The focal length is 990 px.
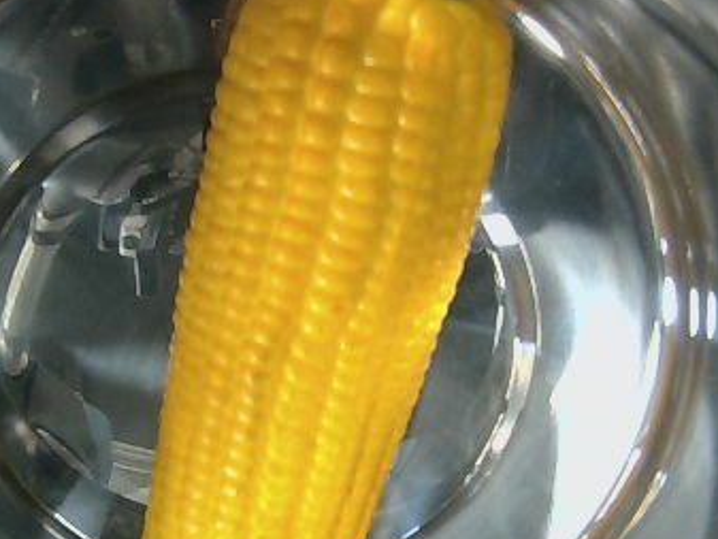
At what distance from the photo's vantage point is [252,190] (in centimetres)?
16.2

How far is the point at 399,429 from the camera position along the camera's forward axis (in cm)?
18.7

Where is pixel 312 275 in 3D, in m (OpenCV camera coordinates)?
(-0.008, 0.001, 0.163)

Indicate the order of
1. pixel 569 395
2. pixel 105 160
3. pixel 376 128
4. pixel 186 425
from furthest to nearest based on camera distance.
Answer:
pixel 569 395 > pixel 105 160 > pixel 186 425 > pixel 376 128

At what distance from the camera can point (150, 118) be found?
0.682 ft

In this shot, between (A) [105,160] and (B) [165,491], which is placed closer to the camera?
(B) [165,491]

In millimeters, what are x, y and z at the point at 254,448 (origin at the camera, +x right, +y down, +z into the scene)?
(-18, 32, 173)

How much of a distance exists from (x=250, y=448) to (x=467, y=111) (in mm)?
68

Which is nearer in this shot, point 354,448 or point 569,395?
point 354,448

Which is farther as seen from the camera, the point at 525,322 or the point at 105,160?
the point at 525,322

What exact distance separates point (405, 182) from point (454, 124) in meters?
0.01

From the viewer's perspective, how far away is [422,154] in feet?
0.52

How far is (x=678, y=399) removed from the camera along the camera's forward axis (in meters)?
0.22

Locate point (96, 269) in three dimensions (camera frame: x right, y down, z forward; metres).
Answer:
(-0.059, 0.000, 0.219)

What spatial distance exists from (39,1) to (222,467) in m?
0.09

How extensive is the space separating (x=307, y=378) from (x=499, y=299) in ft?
0.26

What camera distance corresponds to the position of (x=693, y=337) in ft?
0.70

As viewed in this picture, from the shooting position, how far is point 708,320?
0.21 m

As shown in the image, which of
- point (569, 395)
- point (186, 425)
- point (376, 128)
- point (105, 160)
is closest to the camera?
point (376, 128)

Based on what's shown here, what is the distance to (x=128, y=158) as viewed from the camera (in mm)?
211

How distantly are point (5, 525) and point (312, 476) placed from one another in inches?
3.86

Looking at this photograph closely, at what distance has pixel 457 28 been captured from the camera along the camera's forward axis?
0.512 feet
